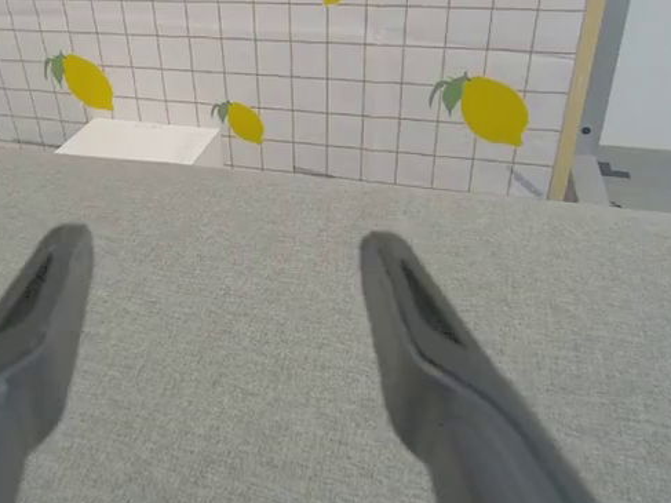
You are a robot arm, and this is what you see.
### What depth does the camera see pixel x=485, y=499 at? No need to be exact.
approx. 74 millimetres

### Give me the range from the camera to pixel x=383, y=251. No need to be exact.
approx. 106 millimetres

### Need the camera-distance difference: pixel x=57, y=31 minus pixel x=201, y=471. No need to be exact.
approx. 674 millimetres

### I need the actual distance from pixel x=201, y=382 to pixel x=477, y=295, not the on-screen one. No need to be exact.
approx. 136 millimetres

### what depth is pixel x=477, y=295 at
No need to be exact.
approx. 340 millimetres

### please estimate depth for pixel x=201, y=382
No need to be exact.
approx. 284 millimetres

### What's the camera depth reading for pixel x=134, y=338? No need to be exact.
approx. 302 millimetres

